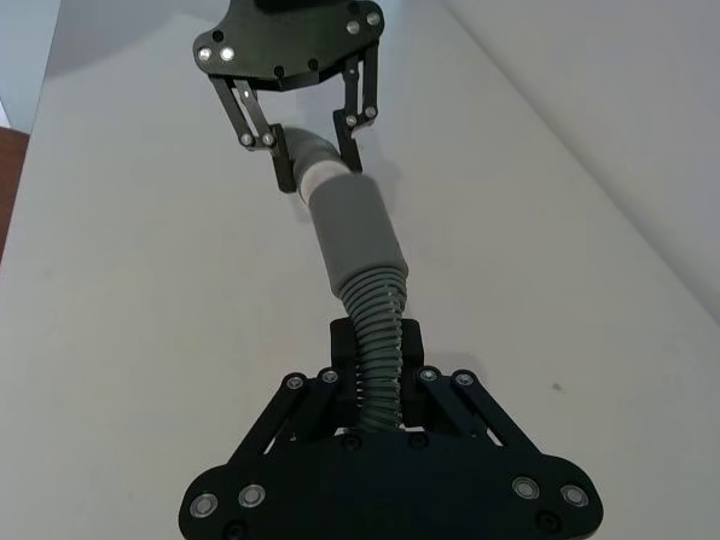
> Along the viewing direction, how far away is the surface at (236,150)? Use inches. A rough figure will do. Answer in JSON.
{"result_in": 16}
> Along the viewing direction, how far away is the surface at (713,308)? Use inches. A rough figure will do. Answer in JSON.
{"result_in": 16}
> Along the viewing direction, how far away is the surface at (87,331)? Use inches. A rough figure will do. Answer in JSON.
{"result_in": 11}
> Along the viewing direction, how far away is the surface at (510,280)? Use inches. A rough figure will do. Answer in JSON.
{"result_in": 15}
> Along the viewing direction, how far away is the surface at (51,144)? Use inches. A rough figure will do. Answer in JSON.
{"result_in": 15}
